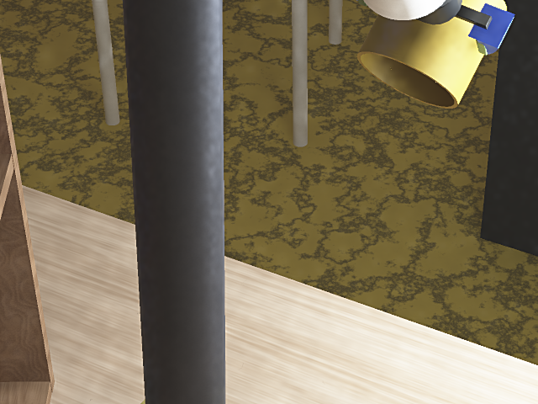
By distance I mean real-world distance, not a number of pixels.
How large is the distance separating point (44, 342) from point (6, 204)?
6.13 inches

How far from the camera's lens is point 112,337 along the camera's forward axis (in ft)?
4.211

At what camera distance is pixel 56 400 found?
4.005 feet

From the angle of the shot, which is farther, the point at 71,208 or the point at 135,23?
the point at 71,208

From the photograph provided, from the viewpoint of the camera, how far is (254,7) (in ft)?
9.965

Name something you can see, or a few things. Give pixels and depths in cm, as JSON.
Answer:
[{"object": "mug", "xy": [424, 54], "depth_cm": 100.7}]

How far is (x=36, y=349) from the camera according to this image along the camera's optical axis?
119.5 centimetres

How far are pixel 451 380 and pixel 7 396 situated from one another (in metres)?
0.399

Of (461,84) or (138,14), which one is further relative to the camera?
(461,84)

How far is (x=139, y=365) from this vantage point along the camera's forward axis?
125.3 cm

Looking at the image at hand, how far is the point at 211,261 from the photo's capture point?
2.615 ft

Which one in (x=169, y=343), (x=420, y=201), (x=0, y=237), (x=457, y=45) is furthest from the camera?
(x=420, y=201)

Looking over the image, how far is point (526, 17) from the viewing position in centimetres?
208.8

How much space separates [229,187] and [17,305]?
4.498 ft

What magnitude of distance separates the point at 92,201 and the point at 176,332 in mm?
1700

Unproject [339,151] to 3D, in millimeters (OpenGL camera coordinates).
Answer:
(135, 98, -2603)

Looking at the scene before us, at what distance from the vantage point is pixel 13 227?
3.638 ft

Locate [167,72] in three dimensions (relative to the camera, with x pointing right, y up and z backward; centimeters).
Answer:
(-5.3, 6.8, -71.4)
